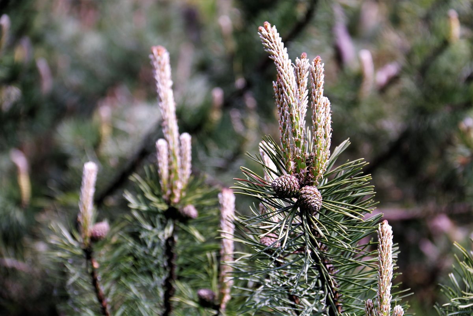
Prompt: Looking at this photo, is the conifer sprig seen at column 170, row 132 or the spot at pixel column 296, row 118 farther from where the picture was taken?
Response: The conifer sprig seen at column 170, row 132 is further.

Prompt: Need to know if the spot at pixel column 312, row 68 is further from the camera than the spot at pixel column 134, row 251. Return a boolean.
Response: false

Prompt: i need the depth for the spot at pixel column 303, row 201
Response: 28.7 centimetres or so.

Prompt: Judging from the image, how far is the conifer sprig seen at column 170, row 132 from the spot at pixel column 134, row 251?
Response: It comes to 9.3 centimetres.

